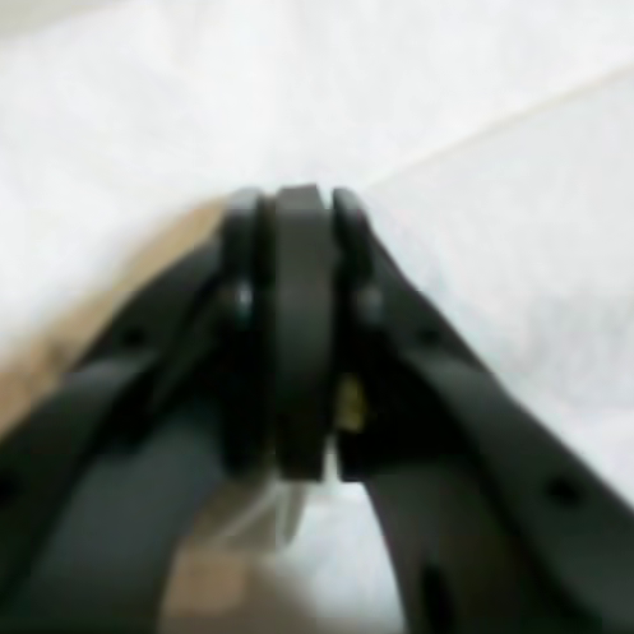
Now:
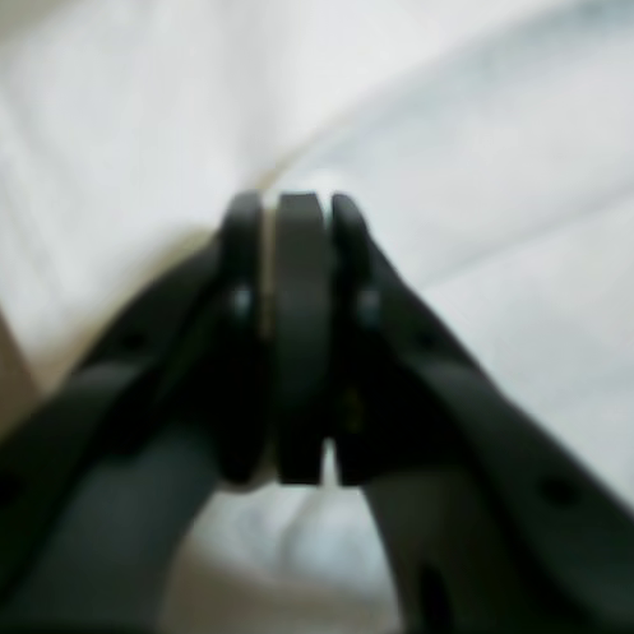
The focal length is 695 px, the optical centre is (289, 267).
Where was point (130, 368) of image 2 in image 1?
on the gripper
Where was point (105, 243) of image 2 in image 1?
hidden
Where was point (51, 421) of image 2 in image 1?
on the gripper
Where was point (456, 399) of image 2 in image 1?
on the gripper
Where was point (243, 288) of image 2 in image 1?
on the gripper
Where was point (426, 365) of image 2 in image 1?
on the gripper
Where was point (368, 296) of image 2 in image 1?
on the gripper
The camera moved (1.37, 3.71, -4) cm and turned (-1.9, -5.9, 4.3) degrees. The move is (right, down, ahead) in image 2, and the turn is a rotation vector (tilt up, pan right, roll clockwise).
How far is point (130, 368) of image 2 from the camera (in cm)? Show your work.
In image 1: it moves with the camera, so can't triangulate
Depth: about 8.2 cm
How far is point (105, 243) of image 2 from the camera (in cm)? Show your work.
In image 1: hidden, so can't triangulate
Depth: about 16.8 cm
